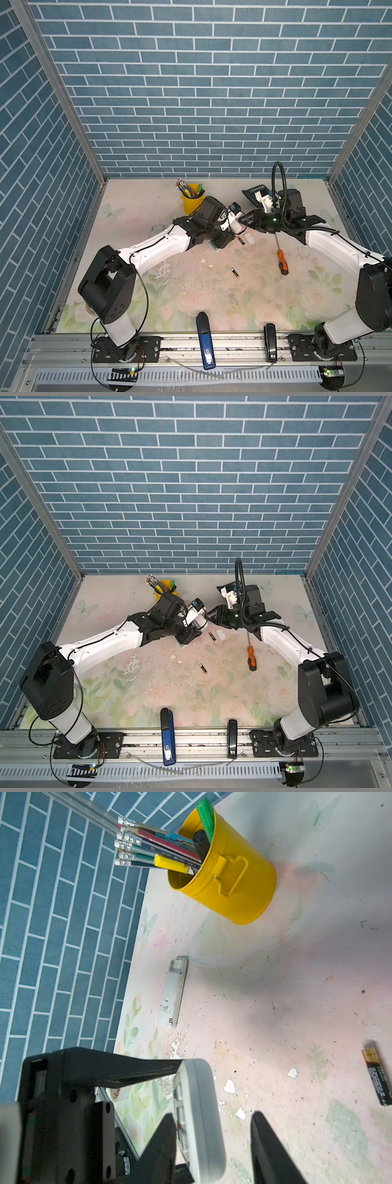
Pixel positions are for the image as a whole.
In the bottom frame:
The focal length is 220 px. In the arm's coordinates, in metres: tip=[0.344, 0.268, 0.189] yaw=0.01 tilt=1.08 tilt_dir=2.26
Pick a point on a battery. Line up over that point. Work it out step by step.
Battery: pixel (378, 1077)
Spot straight below the gripper: (352, 1093)
Offset right in the picture ≈ 0.025 m
Offset up in the picture ≈ 0.014 m
Picture right, in the arm's axes = (cos(yaw), sin(yaw)) = (cos(0.01), sin(0.01)) = (1.000, 0.010)
Picture up, in the arm's axes = (-sin(yaw), cos(yaw)) = (-0.010, 1.000)
Move = offset right × picture right + offset up × picture up = 0.025 × (1.000, 0.010) + 0.014 × (-0.010, 1.000) = (0.025, 0.014) m
Goal = tip + move = (0.344, 0.268) + (0.025, 0.014) = (0.369, 0.282) m
Length of the move = √(0.025² + 0.014²) = 0.029 m
Lined up before moving (within 0.02 m)? 0.029 ≥ 0.02, so no
